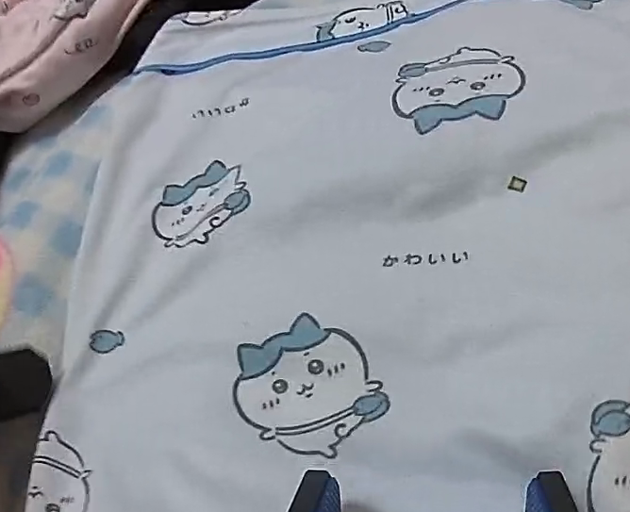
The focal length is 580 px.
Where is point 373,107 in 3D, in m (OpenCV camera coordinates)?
(0.017, -0.047, 0.179)

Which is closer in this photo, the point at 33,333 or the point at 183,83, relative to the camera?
the point at 33,333

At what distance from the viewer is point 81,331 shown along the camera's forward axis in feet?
0.57

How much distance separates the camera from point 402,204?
15.4 centimetres

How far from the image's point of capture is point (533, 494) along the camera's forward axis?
9.7 cm

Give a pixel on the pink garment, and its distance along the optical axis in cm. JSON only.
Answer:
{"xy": [53, 7], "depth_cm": 28.7}

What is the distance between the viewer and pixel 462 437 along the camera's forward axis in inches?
4.51

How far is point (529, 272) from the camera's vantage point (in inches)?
5.09

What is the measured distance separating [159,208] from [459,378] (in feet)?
0.38

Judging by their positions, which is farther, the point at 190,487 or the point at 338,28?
the point at 338,28

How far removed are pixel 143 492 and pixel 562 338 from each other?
4.30 inches

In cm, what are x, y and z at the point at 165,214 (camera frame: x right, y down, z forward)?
(-5.0, -1.4, 18.8)

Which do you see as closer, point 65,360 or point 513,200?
point 513,200

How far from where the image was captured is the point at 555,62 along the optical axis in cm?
16.4

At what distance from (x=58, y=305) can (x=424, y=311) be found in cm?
12.6

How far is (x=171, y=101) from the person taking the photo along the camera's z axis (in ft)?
0.75

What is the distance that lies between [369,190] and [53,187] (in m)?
0.14

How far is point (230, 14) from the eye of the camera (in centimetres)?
26.8
